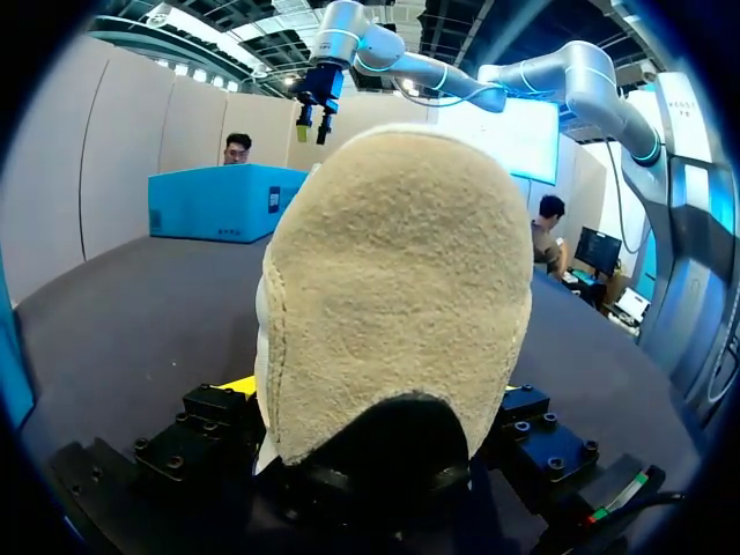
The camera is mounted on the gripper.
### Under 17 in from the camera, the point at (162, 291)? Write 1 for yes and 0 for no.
1

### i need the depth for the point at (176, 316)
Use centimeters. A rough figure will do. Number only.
17

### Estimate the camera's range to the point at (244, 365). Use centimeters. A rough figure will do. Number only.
14

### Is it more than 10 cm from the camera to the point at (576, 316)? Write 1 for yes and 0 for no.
1

